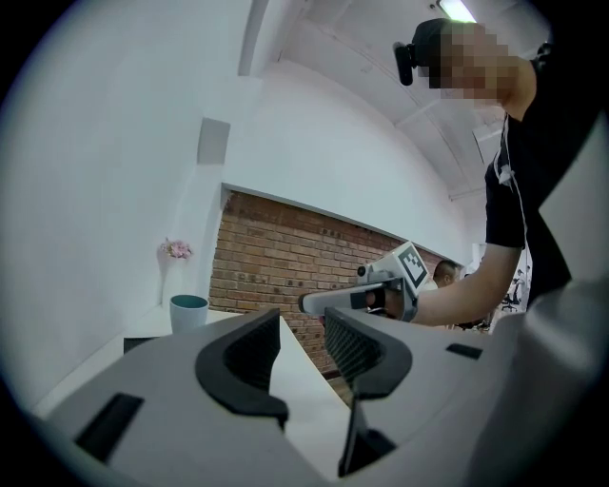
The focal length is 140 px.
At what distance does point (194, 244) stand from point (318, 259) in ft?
2.475

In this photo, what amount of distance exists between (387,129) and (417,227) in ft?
4.100

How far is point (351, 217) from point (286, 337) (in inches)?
32.99

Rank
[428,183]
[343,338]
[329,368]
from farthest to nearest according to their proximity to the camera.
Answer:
[428,183] → [329,368] → [343,338]

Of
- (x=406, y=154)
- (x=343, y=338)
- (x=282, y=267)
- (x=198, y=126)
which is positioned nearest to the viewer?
(x=343, y=338)

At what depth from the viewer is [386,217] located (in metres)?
1.154

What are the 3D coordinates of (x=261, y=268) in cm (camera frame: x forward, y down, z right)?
(85.1, 15.6, -26.5)

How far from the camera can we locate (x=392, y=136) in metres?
1.368

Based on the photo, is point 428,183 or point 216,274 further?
point 428,183

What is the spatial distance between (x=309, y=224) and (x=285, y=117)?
79.7cm

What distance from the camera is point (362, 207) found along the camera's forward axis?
3.388 feet

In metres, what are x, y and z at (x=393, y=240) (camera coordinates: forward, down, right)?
(1.381, -0.034, 0.942)

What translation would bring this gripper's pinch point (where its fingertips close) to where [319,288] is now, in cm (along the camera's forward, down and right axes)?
(89.1, 27.3, 9.8)

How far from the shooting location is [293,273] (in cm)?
93.3

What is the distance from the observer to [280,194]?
31.01 inches

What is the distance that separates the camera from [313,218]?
1.010 m

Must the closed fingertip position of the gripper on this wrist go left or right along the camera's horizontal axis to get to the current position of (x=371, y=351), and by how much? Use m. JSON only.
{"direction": "right", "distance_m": 0.028}

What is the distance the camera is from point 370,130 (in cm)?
118.4

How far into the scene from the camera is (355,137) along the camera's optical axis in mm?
1074

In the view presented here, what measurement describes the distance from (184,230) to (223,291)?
41.2 centimetres

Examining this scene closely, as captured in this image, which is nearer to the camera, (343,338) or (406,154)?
(343,338)

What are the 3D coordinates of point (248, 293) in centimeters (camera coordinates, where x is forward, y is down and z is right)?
(81.5, 30.5, -33.8)

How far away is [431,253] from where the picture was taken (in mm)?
1735

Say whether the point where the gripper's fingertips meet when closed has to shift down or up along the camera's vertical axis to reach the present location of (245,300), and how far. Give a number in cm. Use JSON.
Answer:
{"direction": "down", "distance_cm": 29.3}

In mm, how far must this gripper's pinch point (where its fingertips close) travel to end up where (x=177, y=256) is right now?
588

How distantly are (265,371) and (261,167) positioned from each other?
0.875 m
